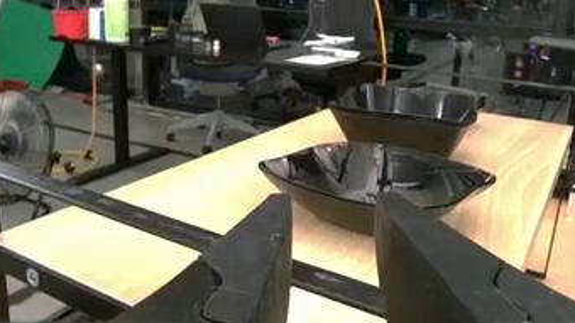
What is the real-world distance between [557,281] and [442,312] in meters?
0.503

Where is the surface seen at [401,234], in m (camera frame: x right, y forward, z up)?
(0.018, 0.087, -0.011)

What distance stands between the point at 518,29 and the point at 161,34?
2189 mm

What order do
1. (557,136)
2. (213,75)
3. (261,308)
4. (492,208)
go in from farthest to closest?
(213,75) > (557,136) > (492,208) > (261,308)

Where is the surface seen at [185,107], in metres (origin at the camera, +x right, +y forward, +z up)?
(-0.893, 4.750, 0.476)

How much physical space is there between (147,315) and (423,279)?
39 millimetres

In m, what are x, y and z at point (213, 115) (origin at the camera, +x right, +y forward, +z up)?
(-0.545, 4.035, 0.342)

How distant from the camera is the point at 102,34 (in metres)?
2.767

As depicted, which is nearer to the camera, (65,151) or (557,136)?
(557,136)

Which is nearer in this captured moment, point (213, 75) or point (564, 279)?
point (564, 279)

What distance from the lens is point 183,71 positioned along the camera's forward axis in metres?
3.629

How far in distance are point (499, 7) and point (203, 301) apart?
12.522 ft

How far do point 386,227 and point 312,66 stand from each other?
88.25 inches

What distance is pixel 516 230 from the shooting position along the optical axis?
0.874 ft

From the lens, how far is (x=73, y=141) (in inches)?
147.31

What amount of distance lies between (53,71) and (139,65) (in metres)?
0.746

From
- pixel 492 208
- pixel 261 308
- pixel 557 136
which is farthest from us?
pixel 557 136

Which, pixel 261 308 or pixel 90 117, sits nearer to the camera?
pixel 261 308

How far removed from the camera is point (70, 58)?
15.829ft

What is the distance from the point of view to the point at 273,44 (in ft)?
9.073

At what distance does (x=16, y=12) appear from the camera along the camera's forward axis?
4.859m

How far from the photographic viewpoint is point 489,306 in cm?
6.4

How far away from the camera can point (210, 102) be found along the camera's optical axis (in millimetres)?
4604
